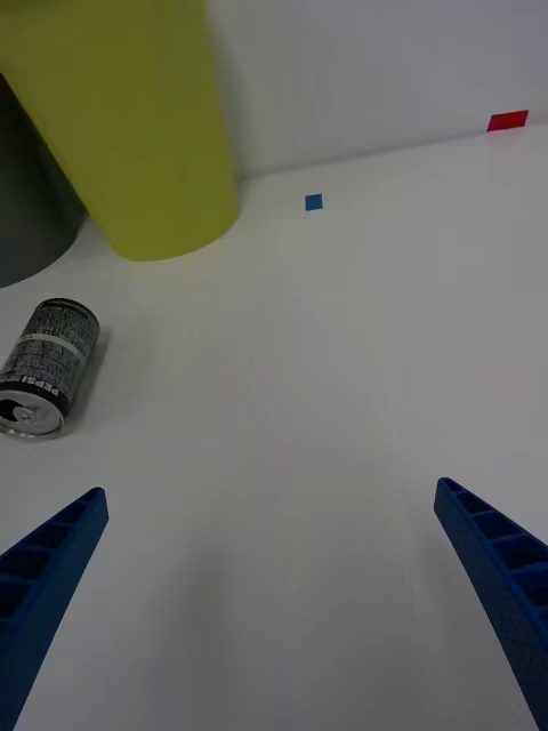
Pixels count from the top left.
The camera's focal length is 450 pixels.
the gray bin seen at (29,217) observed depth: 478 mm
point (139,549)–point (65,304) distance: 203 mm
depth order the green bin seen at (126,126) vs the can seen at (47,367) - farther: the green bin
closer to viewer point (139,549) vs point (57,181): point (139,549)
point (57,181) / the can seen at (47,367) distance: 344 mm
